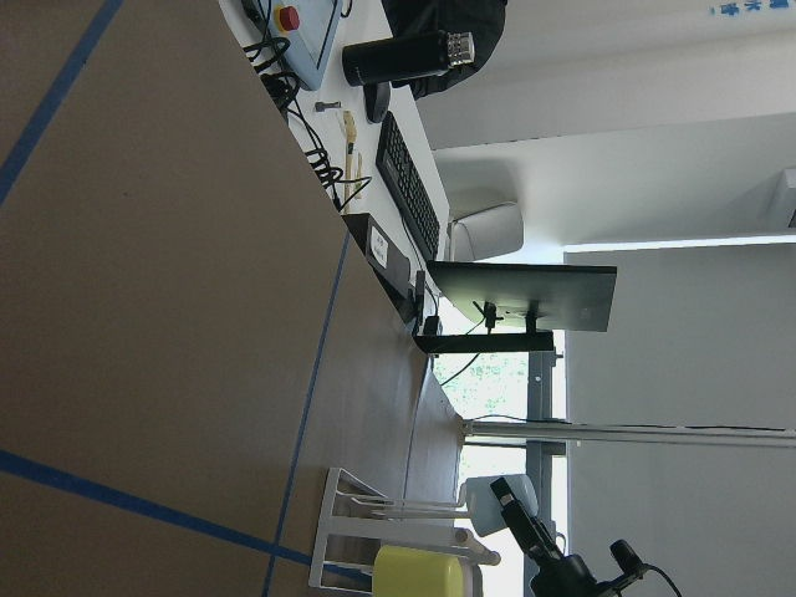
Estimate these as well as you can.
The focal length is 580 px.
Could you tell me how long the black bottle is in the real world?
[1] 410 millimeters
[2] 230 millimeters
-> 2
Say the depth of the black bottle.
[1] 580 millimeters
[2] 982 millimeters
-> 2
